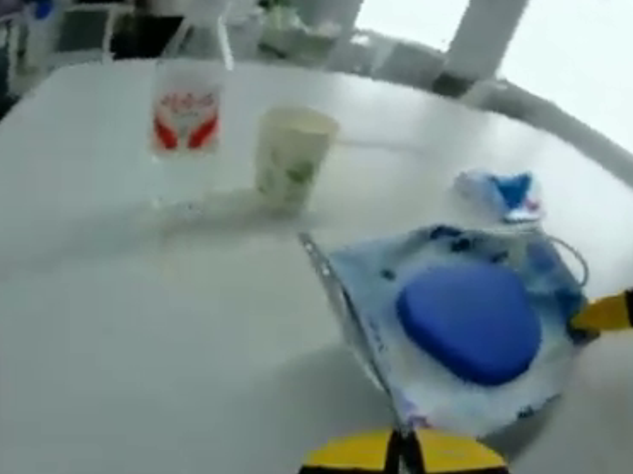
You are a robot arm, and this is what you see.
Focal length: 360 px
Can you tell how much farther the camera is from pixel 577,145 than from the pouch at 464,324 in cm? A rough figure will do. Don't use digits.
One hundred eighty-four centimetres
Looking at this photo, what's the depth of pixel 319,19 in cm? A rough figure will do. Don't use digits.
Four hundred fifty-eight centimetres
Would you say pixel 461,12 sits under 200 centimetres away from the camera?
No
Tell me the distance from the camera to pixel 603,128. (Unit: cm) A rough figure will do. Don't use digits.
One hundred eighty-two centimetres
Let me know the depth of pixel 297,96. (Unit: cm) A rough figure will do. Don't use digits.
Sixty-nine centimetres
From the camera's point of view, which is nearer: pixel 521,24 or pixel 427,152?
Pixel 427,152
how far between pixel 603,128 and the pouch at 464,324
(Unit: cm) A rough figure will do. Don't use digits.
Two hundred sixty-one centimetres
